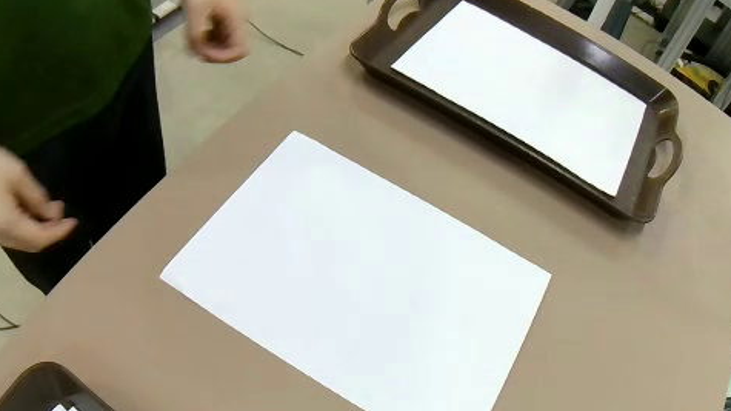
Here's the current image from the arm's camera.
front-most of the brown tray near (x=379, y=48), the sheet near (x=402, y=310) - the sheet
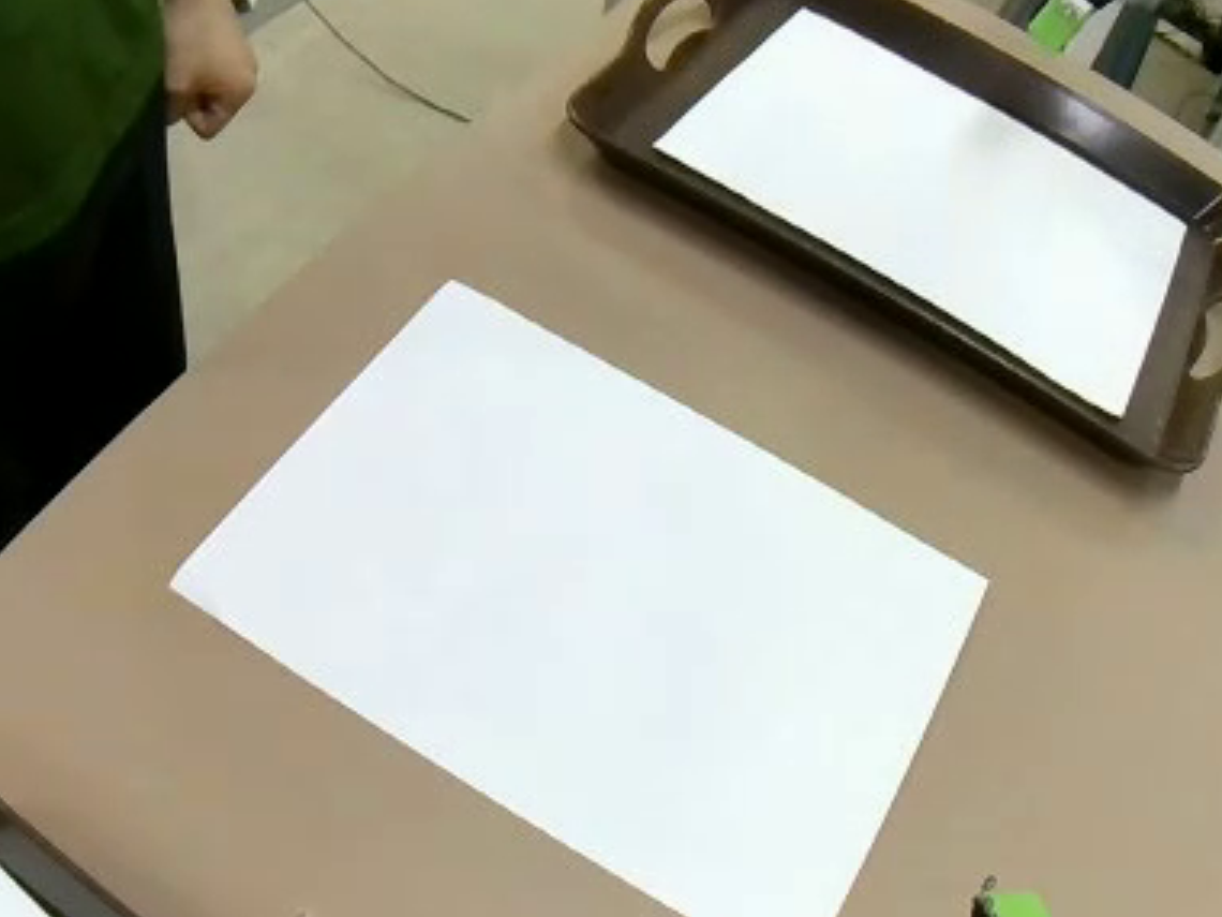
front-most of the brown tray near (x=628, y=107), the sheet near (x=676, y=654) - the sheet
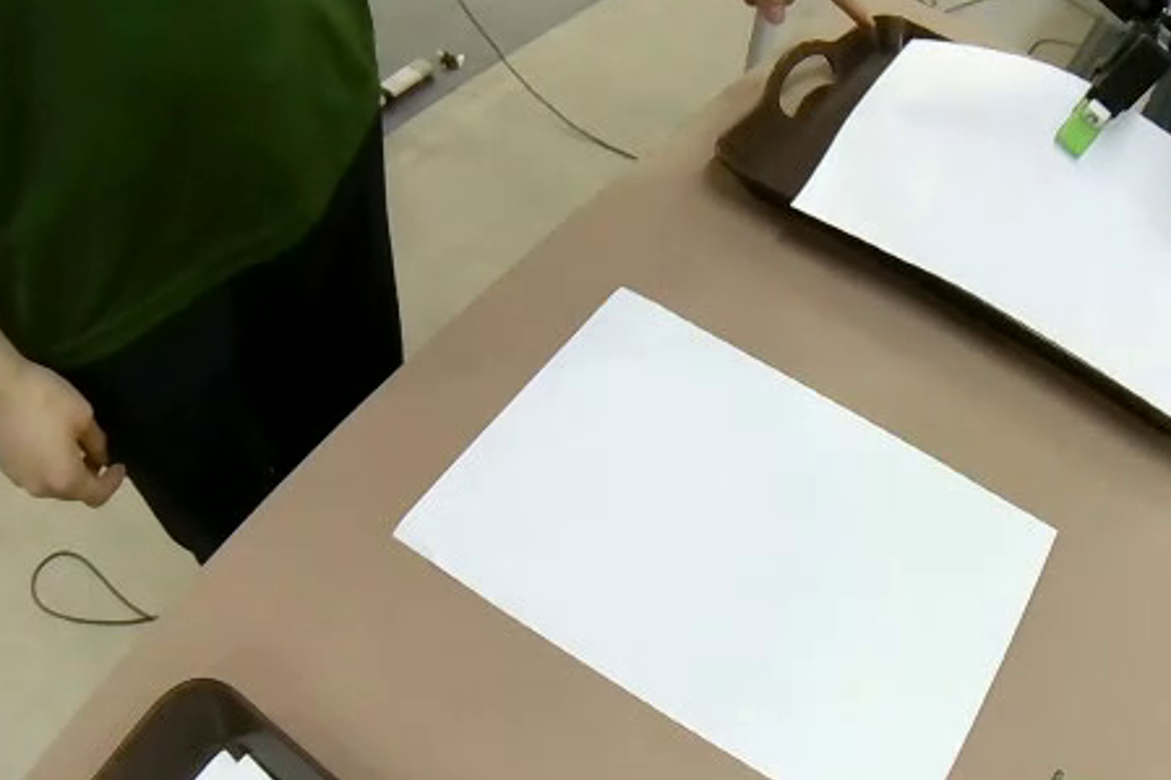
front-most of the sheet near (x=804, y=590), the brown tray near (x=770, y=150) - the sheet
